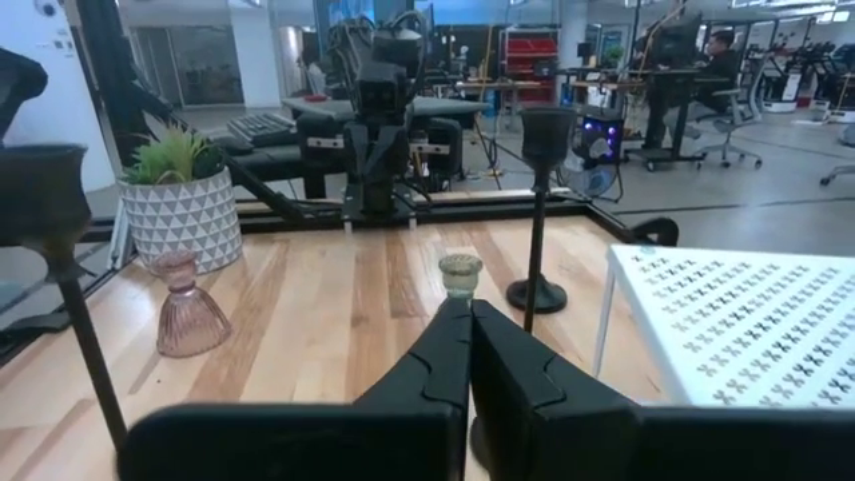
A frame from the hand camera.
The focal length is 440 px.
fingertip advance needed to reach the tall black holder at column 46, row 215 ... 0.039 meters
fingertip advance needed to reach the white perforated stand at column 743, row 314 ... 0.098 meters
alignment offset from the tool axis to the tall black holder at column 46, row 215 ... 0.135 meters left, 0.015 meters up
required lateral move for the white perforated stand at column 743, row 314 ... Right
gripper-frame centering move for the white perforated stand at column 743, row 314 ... 0.150 meters right, 0.056 meters down
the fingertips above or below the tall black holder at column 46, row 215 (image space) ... Below
